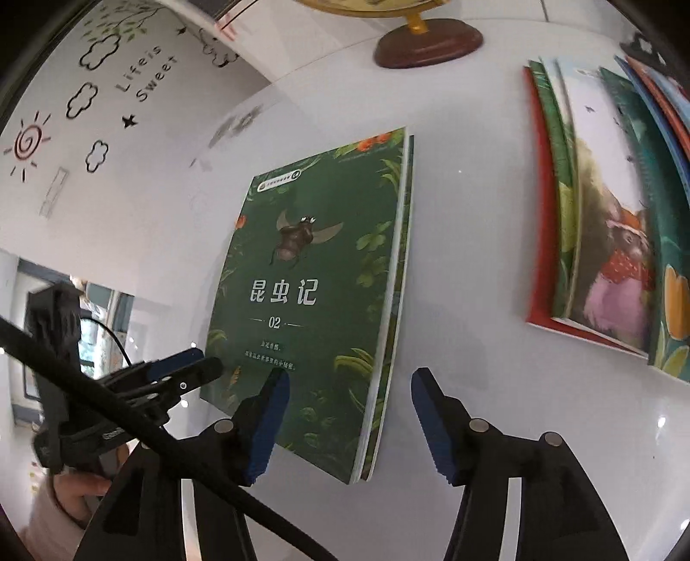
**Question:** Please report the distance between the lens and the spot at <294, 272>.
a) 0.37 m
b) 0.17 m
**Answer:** b) 0.17 m

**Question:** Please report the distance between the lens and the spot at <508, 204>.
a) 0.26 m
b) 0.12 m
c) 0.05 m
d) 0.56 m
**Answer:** b) 0.12 m

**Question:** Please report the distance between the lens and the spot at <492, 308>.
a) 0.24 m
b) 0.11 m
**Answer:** b) 0.11 m

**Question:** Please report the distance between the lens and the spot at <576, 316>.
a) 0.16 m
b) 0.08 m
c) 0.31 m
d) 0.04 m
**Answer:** b) 0.08 m

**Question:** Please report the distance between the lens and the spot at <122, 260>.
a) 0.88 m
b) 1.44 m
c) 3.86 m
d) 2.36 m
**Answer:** a) 0.88 m

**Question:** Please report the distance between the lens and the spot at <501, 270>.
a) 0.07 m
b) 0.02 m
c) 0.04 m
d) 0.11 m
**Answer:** d) 0.11 m

